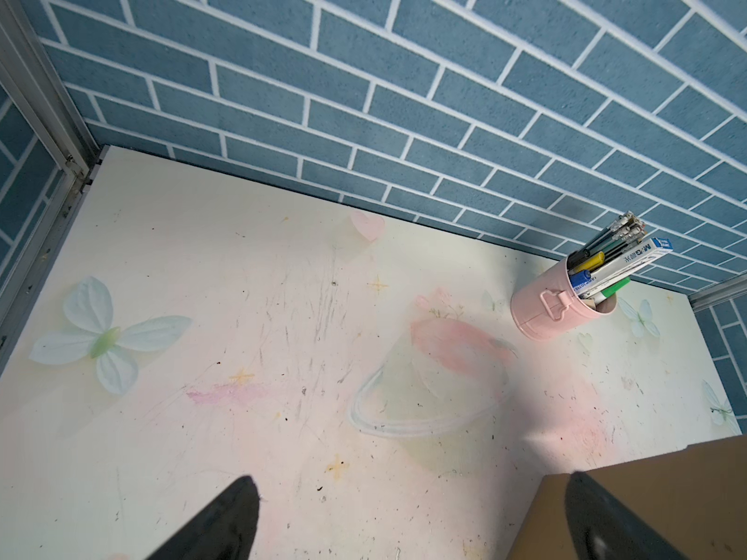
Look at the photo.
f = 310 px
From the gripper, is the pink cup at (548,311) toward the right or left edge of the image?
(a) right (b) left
a
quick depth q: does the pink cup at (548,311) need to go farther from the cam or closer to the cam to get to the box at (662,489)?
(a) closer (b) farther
a
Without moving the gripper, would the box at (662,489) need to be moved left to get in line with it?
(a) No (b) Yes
b
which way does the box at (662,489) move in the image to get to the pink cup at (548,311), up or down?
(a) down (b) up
b
